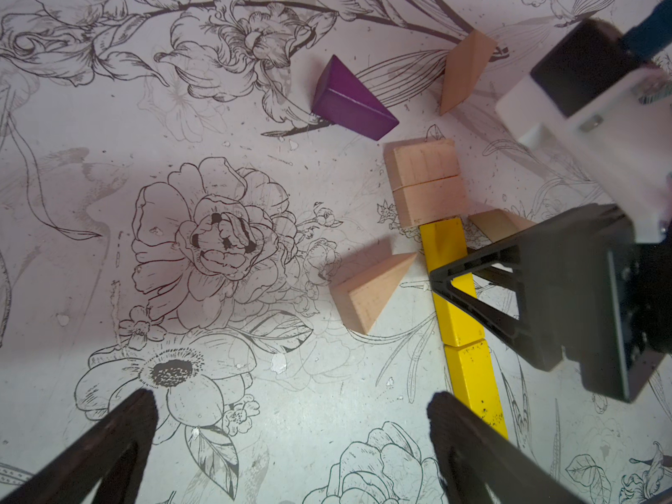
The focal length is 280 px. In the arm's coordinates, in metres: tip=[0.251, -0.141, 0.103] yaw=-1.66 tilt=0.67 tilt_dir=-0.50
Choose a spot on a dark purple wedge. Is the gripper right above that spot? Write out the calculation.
Dark purple wedge: pixel (353, 100)
Going straight down, the gripper lands at: (250, 350)
Error right in the image: about 0.061 m
Error up in the image: about 0.156 m
Image right, in the arm's axes = (cos(yaw), sin(yaw)) = (cos(-1.66), sin(-1.66)) = (-0.089, -0.996)
Image up, in the arm's axes = (-sin(yaw), cos(yaw)) = (0.996, -0.089)
Move = error right * image right + error up * image up = 0.061 * (-0.089, -0.996) + 0.156 * (0.996, -0.089) = (0.150, -0.075) m
Target = tip + move = (0.251, -0.141) + (0.150, -0.075) = (0.401, -0.216) m
Distance to move = sqrt(0.150^2 + (-0.075)^2) = 0.168 m
Lined up (within 0.02 m)? 0.168 >= 0.02, so no
